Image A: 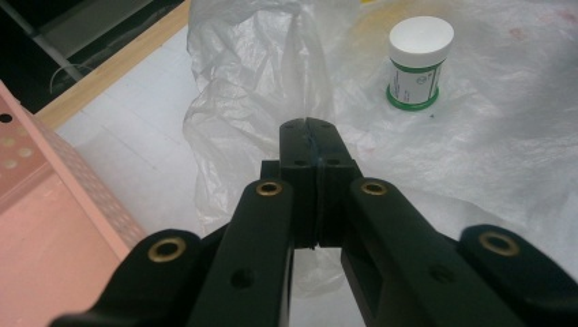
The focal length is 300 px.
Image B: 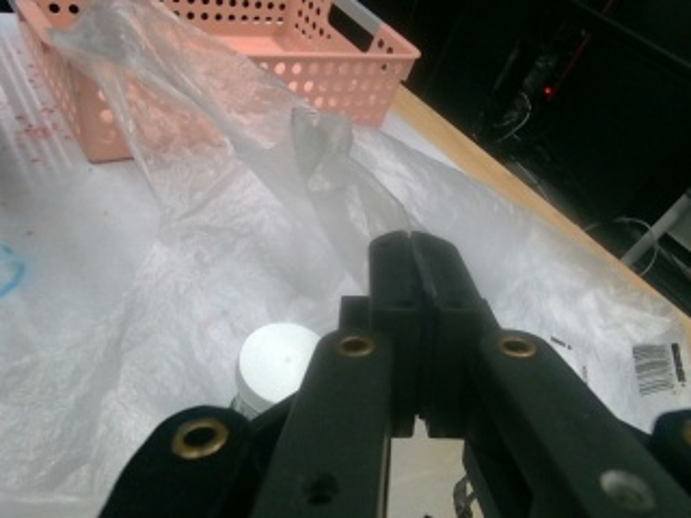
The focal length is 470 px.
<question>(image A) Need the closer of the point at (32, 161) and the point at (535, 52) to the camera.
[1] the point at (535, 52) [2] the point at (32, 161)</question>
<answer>[1]</answer>
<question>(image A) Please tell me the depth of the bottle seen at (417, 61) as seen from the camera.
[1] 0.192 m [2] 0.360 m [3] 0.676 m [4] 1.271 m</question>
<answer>[1]</answer>
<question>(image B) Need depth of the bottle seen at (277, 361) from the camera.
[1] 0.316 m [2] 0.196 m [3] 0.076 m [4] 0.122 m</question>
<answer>[2]</answer>
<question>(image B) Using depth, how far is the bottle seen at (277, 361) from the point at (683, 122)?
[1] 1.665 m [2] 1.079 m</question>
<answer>[1]</answer>
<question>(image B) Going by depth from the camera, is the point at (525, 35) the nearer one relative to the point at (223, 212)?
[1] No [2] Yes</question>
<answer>[1]</answer>
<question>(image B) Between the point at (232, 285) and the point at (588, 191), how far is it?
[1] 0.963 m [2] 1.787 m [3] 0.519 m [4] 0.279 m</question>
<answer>[2]</answer>
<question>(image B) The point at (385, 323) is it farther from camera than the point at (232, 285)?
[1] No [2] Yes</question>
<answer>[1]</answer>
